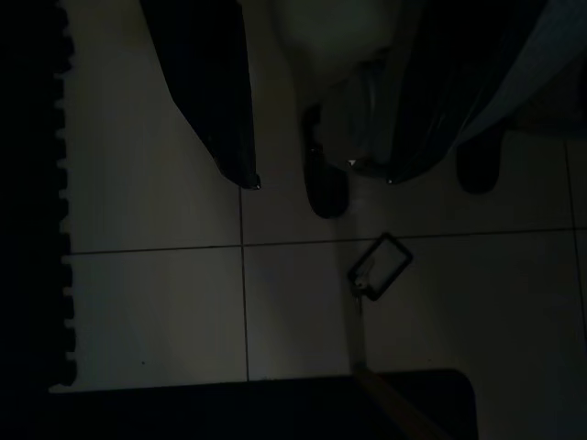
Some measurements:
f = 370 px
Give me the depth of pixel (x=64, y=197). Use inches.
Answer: Approx. 24.5 in.
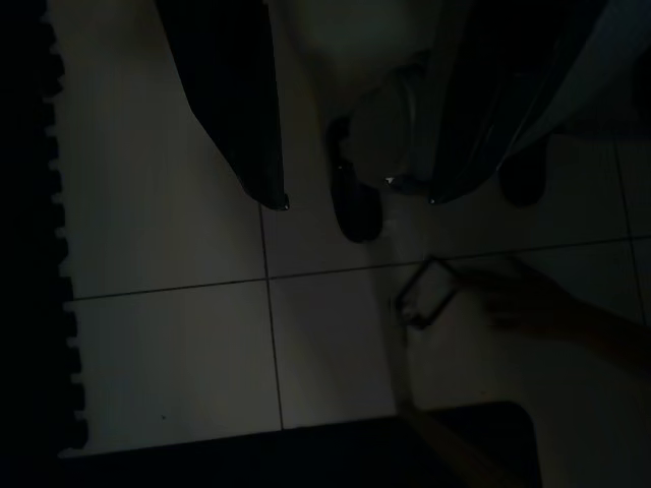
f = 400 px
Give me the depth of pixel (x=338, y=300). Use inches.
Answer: Approx. 24.3 in.
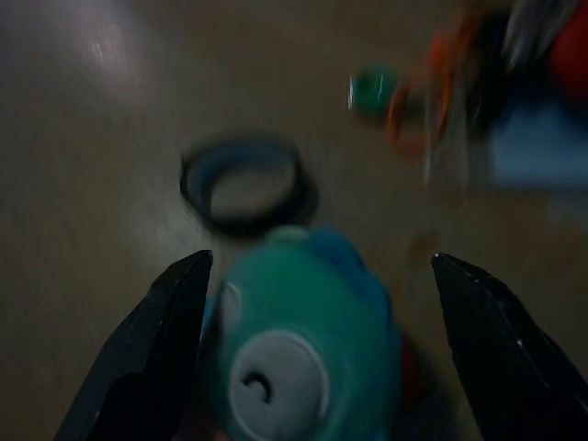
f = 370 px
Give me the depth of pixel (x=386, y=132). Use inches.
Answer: Approx. 6.4 in.
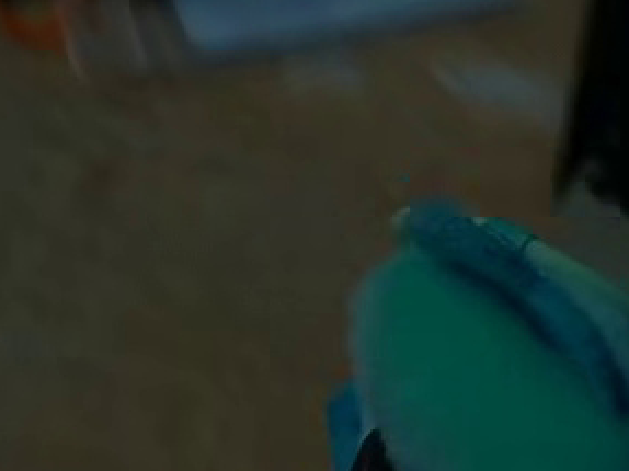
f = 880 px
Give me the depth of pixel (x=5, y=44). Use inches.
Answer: Approx. 8.7 in.
